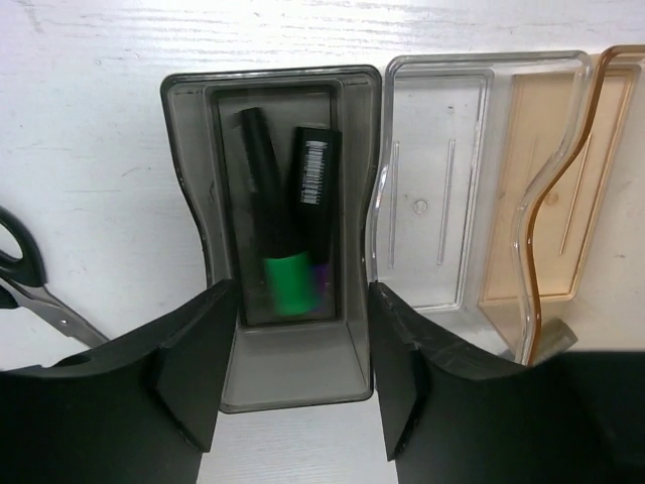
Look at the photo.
Input: What depth does the camera see the spot at <244, 418> at (cm)?
Output: Approx. 29 cm.
Input: Compute the norm of the vector from the spot at <470, 81> to the spot at <560, 255>. Measure in cm.
Output: Approx. 13 cm.
Input: what is distance of the spot at <492, 128> to the camera
Measure in cm.
Output: Approx. 22 cm.
Input: What's nearer the camera in this picture, the spot at <560, 255> or the spot at <122, 357>?
Output: The spot at <122, 357>.
Input: If I'm looking through this camera, how far away is the spot at <497, 334> (cm)?
Output: Approx. 28 cm.
Input: How far do you reckon the spot at <492, 128> is from the spot at <497, 334> (cm)?
Output: Approx. 14 cm.
Input: Range to the spot at <470, 81> (cm)?
Output: Approx. 21 cm.
Input: Distance from the spot at <244, 418> to the spot at <238, 224> (cm)?
Output: Approx. 15 cm.
